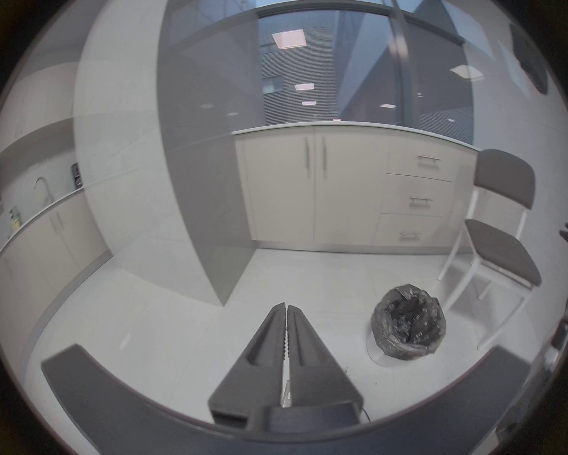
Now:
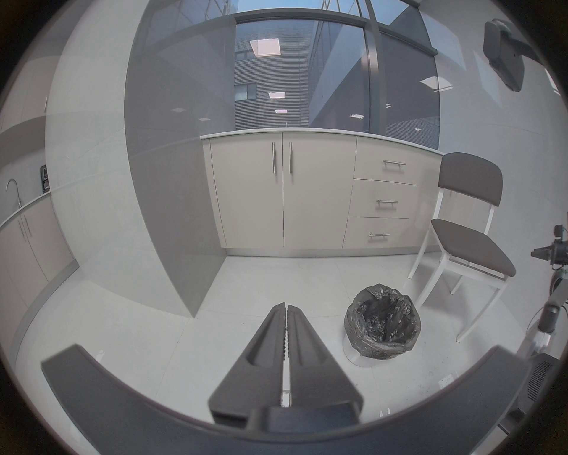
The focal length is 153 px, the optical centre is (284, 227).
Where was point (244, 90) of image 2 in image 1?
[270, 83]
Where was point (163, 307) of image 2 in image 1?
[195, 295]
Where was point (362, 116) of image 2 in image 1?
[394, 106]
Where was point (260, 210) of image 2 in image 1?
[291, 204]
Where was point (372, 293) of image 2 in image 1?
[401, 293]
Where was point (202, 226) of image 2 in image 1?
[235, 219]
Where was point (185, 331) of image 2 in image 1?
[214, 319]
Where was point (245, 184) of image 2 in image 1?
[277, 179]
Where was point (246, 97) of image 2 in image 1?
[273, 90]
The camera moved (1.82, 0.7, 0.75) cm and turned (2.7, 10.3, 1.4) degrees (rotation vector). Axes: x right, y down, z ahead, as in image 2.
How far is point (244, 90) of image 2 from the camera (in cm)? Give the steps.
In image 1: (270, 83)
Lens distortion: too large to triangulate
Estimated depth ≈ 97.6 cm
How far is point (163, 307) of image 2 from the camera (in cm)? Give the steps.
In image 1: (195, 295)
Lens distortion: too large to triangulate
Estimated depth ≈ 57.5 cm
